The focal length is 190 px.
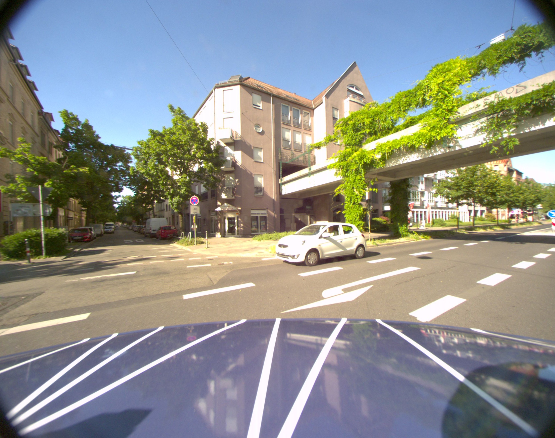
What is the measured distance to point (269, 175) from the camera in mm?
20708

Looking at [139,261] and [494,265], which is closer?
[494,265]

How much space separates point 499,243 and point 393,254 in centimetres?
989

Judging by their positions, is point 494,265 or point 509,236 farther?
point 509,236

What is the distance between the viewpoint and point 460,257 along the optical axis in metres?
8.66

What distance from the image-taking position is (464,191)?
18909mm

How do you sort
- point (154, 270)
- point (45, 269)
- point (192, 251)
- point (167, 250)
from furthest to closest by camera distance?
point (167, 250), point (192, 251), point (45, 269), point (154, 270)

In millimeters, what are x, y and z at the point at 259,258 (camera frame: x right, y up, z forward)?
(-883, -1728, 8919)

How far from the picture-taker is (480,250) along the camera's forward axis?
10363 millimetres

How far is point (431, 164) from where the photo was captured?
11919mm

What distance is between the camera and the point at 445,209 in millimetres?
41622

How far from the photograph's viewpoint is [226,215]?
64.6ft

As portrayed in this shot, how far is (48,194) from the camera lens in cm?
924

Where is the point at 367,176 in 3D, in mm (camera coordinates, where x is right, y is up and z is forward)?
(5664, 2834, 12450)

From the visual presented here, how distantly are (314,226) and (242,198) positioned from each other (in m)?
13.1

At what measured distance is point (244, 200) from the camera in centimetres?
1927

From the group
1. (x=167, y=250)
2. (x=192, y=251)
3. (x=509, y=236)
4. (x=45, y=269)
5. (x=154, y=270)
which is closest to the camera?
(x=154, y=270)

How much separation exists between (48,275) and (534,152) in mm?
20422

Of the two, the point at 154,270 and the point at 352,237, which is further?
the point at 352,237

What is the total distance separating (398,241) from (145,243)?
21621 mm

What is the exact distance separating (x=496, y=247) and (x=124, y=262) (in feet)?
65.1

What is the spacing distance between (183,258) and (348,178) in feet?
35.1

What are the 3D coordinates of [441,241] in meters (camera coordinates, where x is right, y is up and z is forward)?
(13.12, -1.62, 15.73)
